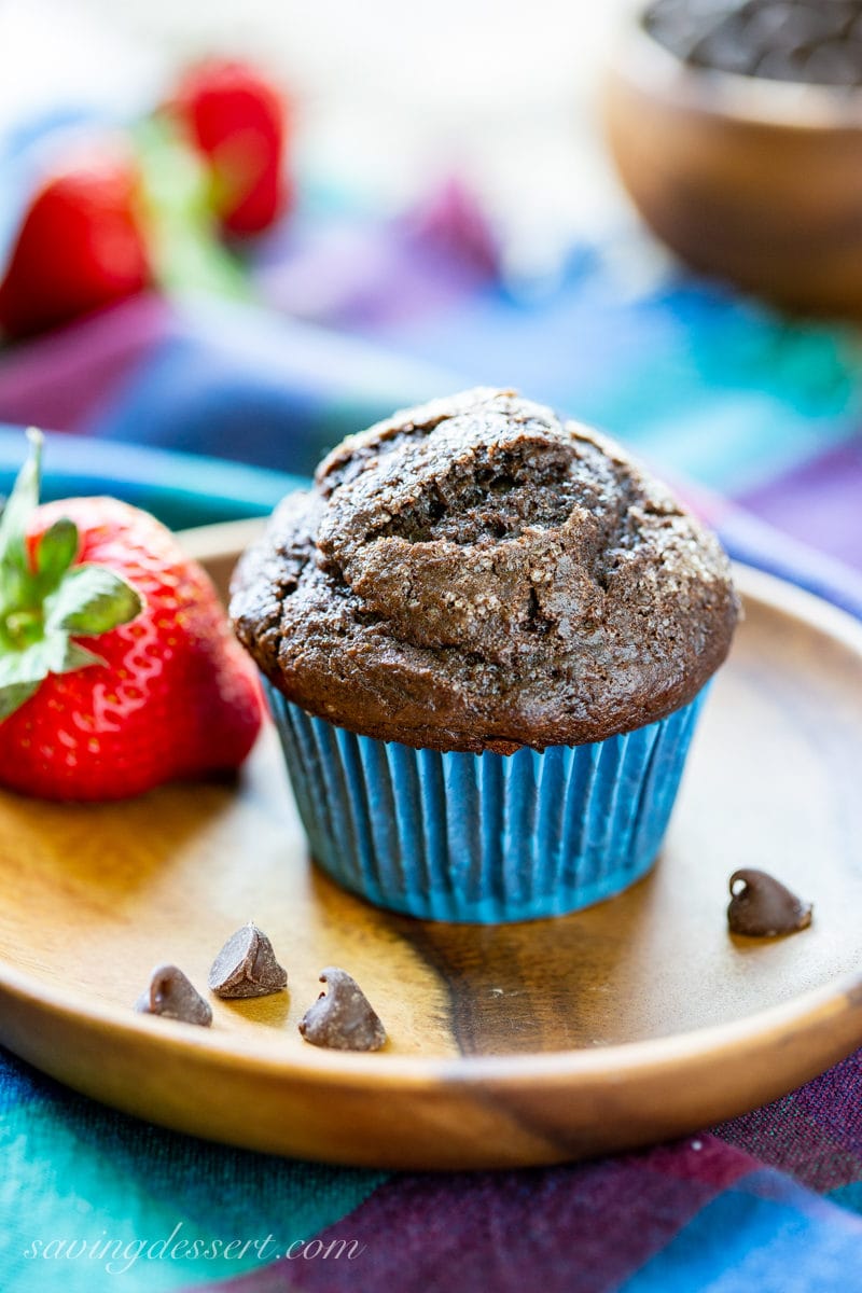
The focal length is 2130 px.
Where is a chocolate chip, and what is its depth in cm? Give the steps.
Pixel: (764, 906)
Opposite edges: (731, 892), (809, 923)
Span in pixels = sqrt((809 - 731)**2 + (923 - 892)**2) = 84 px
True span ~ 1.1 cm
Distance from the camera = focal length * true span / span in pixels = 2130 * 1.1 / 84 = 27.9 cm
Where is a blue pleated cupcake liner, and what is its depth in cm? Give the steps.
Pixel: (482, 816)
Opposite edges: (300, 812), (668, 816)
Span in pixels = sqrt((668 - 300)**2 + (816 - 812)**2) = 368 px
True span ~ 5.2 cm
Distance from the camera = focal length * true span / span in pixels = 2130 * 5.2 / 368 = 30.1 cm
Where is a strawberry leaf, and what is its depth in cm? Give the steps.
Pixel: (92, 602)
Opposite edges: (46, 610), (138, 594)
Span in pixels = sqrt((138 - 46)**2 + (610 - 594)**2) = 93 px
True span ~ 1.3 cm
Distance from the camera = focal length * true span / span in pixels = 2130 * 1.3 / 93 = 29.8 cm
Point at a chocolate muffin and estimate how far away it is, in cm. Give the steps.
Pixel: (484, 655)
Opposite edges: (472, 392), (499, 916)
Span in pixels = sqrt((499 - 472)**2 + (916 - 392)**2) = 525 px
True span ~ 7.2 cm
Distance from the camera = focal length * true span / span in pixels = 2130 * 7.2 / 525 = 29.2 cm
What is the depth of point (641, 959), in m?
0.289
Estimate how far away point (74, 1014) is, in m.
0.255
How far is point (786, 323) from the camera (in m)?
0.484
